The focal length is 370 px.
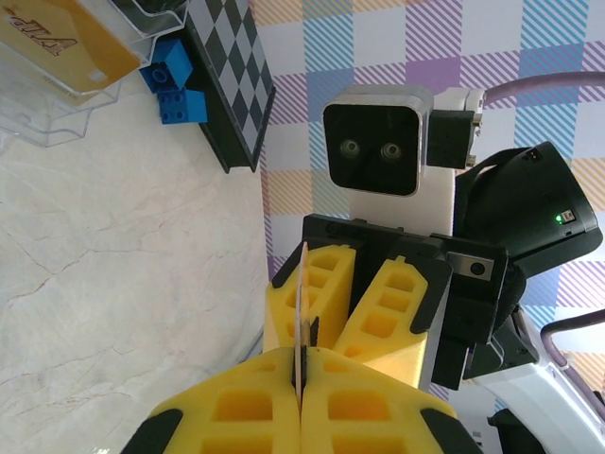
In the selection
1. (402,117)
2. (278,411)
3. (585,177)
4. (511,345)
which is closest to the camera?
(278,411)

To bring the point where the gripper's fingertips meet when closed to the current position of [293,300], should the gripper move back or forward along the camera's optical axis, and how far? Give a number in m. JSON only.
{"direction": "forward", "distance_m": 0.047}

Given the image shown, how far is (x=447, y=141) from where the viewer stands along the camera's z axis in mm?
148

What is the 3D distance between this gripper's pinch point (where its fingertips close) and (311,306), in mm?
44

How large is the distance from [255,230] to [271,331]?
0.511 metres

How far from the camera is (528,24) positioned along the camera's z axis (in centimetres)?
57.6

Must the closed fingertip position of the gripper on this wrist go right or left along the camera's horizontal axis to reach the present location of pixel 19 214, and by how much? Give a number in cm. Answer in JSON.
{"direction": "left", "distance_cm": 17.7}

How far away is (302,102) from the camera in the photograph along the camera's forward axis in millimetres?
688

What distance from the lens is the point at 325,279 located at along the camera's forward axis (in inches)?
5.75

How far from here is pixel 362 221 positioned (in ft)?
0.614

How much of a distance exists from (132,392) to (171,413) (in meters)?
0.325

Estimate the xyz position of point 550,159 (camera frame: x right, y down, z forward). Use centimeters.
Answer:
(14.1, -3.8, 20.4)

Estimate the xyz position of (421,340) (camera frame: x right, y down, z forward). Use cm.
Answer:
(3.9, 3.5, 11.6)

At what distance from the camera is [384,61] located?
2.099ft

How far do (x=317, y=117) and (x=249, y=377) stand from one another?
25.97 inches

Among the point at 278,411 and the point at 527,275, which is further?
the point at 527,275

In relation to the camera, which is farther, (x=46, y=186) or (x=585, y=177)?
(x=585, y=177)

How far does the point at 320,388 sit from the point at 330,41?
2.257ft

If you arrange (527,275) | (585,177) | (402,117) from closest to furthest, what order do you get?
1. (402,117)
2. (527,275)
3. (585,177)

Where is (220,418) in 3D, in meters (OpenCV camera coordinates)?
(-0.014, 0.035, 0.068)

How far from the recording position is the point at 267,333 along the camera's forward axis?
0.134 m

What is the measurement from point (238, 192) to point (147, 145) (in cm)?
21.8

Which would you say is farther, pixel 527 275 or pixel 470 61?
pixel 470 61

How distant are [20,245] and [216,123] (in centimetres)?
26.6

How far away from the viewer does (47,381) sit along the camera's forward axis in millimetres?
252

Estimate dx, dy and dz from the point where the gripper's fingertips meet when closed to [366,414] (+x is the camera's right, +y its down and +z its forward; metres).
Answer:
(0.013, 0.001, -0.022)

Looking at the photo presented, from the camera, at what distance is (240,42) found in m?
0.469
